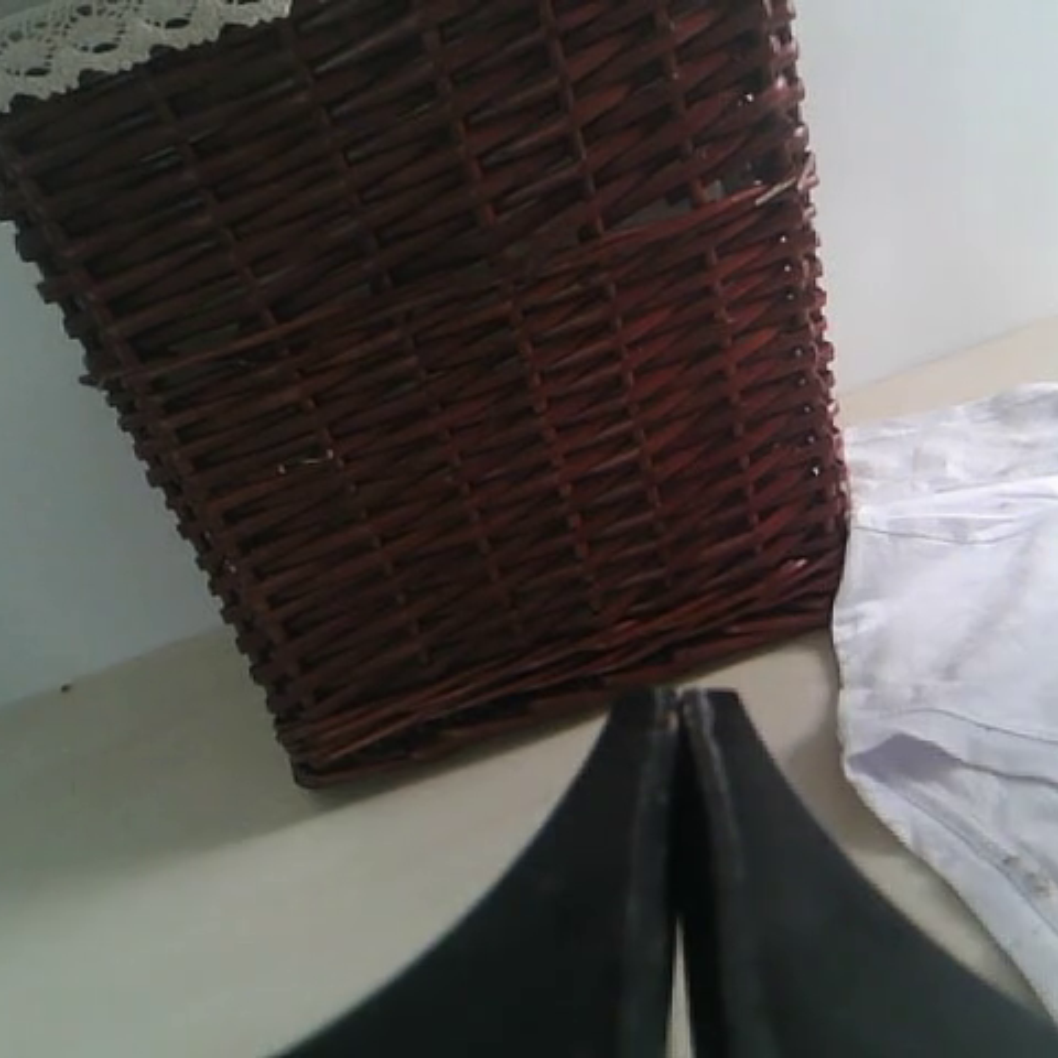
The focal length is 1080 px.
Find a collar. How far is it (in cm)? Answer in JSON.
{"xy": [1010, 772], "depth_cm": 39.5}
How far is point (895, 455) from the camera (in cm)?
63.5
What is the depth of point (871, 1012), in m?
0.062
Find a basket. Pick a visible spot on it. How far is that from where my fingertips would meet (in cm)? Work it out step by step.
Where the fingertips would meet: at (690, 768), depth ≈ 12.0 cm
Basket: at (437, 375), depth ≈ 41.2 cm
Ahead = object depth − fingertip depth = 41.2 − 12.0 = 29.2 cm
Right of the fingertips ≈ -9.2 cm
Down from the fingertips ≈ -7.1 cm
Distance = √(ahead² + right² + down²) = √(29.2² + (-9.2)² + (-7.1)²) = 31.4 cm
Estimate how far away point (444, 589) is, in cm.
45.0
